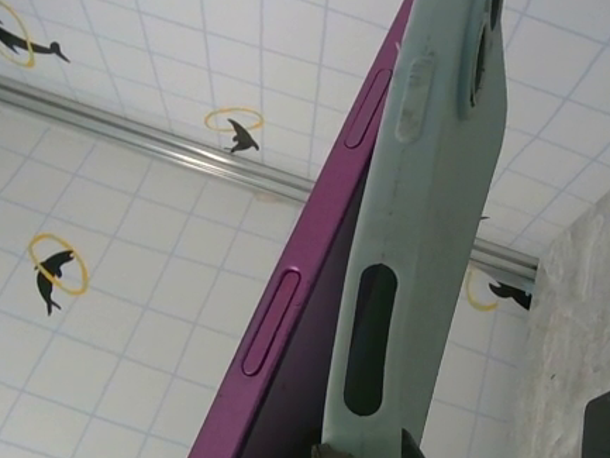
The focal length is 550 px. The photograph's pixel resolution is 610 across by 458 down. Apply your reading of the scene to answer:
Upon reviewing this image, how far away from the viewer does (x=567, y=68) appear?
527mm

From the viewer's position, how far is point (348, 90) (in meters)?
0.671

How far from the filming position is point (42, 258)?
32.37 inches

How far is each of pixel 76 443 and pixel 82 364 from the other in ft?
0.337

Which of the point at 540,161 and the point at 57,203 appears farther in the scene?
the point at 57,203

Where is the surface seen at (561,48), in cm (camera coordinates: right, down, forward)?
(24.3, -17.1, 51.1)

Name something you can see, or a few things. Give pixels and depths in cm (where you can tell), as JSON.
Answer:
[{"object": "purple phone", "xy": [302, 300]}, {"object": "phone case", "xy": [436, 159], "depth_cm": 9.1}]

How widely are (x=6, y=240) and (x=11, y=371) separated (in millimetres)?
194

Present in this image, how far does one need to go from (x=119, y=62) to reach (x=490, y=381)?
69.0 centimetres

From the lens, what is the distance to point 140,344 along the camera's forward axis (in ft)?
2.554

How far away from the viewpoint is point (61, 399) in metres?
0.741

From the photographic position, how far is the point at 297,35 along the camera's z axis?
62.4 centimetres

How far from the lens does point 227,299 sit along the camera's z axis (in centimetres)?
81.5

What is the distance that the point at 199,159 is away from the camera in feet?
2.886

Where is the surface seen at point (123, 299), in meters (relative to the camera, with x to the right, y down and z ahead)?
(-0.258, 0.101, 0.805)

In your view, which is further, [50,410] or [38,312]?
[38,312]

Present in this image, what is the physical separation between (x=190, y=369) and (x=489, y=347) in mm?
437

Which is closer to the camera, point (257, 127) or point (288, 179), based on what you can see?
point (257, 127)
